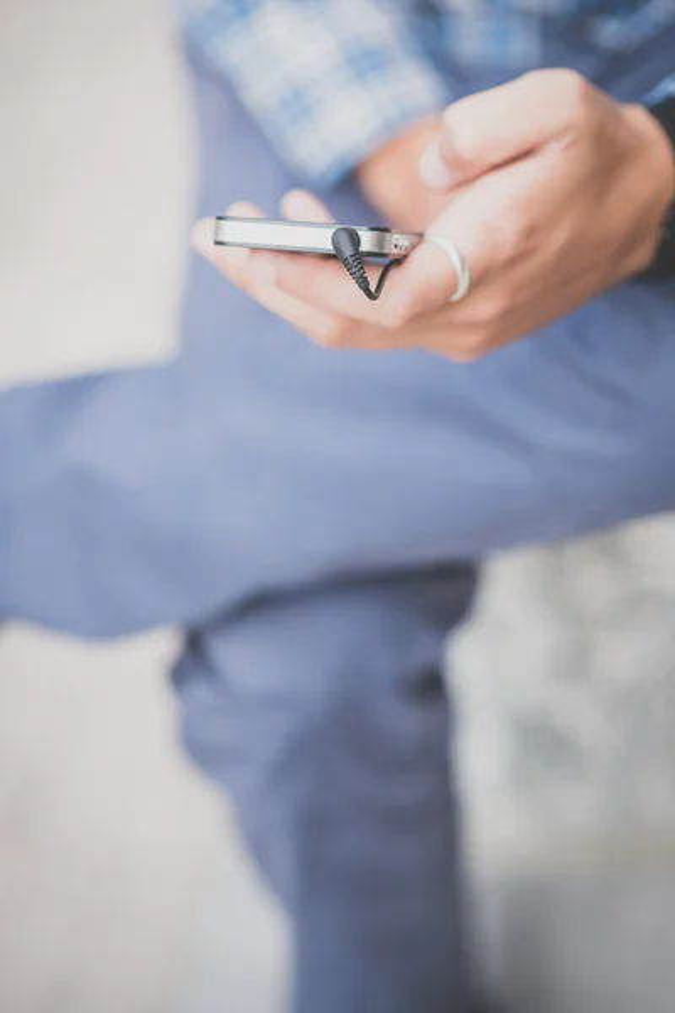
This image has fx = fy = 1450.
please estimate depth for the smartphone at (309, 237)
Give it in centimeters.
roughly 39.7 centimeters
